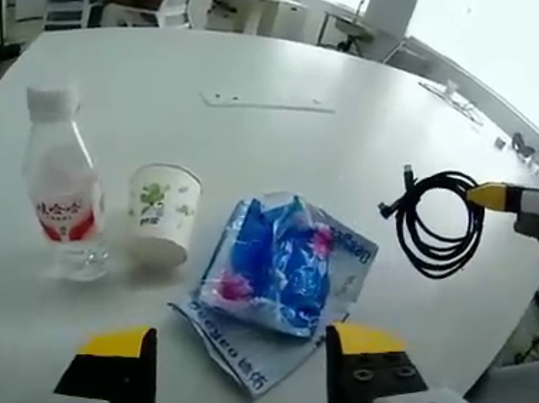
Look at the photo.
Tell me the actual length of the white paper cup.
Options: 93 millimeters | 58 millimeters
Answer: 93 millimeters
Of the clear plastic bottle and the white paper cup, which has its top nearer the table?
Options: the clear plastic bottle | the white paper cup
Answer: the white paper cup
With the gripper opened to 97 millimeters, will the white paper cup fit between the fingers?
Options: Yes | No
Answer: Yes
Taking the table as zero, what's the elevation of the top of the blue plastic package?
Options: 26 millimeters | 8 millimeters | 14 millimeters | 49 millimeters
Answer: 49 millimeters
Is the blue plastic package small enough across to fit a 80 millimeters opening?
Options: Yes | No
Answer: No
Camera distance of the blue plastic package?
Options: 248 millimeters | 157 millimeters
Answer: 248 millimeters
